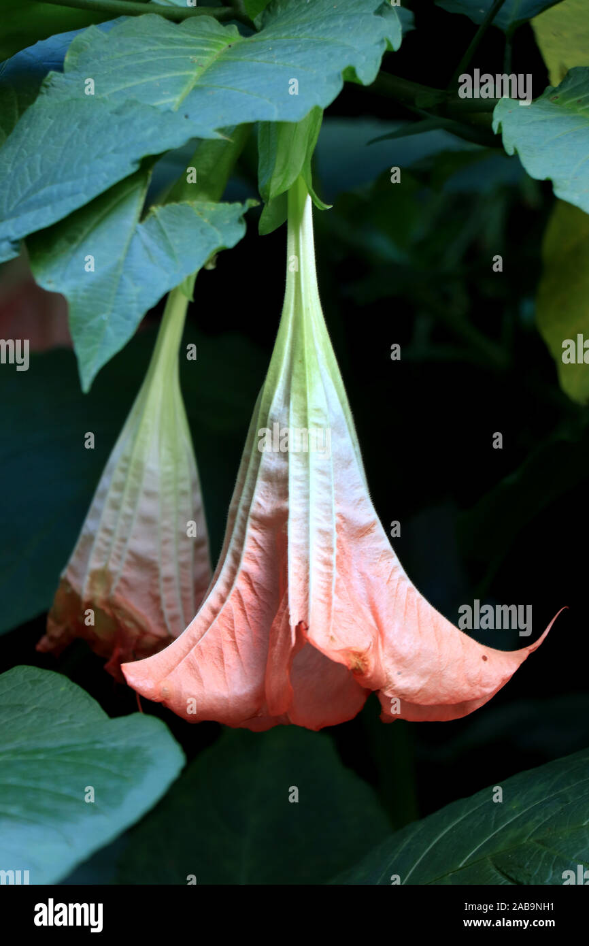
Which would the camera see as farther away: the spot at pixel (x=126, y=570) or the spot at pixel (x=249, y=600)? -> the spot at pixel (x=126, y=570)
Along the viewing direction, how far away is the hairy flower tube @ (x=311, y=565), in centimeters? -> roughly 52.0 cm
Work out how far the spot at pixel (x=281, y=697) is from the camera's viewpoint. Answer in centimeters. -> roughly 51.0 cm
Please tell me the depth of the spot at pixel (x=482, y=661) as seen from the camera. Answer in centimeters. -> roughly 51.6 cm
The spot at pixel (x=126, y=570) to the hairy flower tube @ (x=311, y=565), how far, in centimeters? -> roughly 12.6 cm
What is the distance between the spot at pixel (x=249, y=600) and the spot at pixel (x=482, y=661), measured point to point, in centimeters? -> roughly 9.2 cm
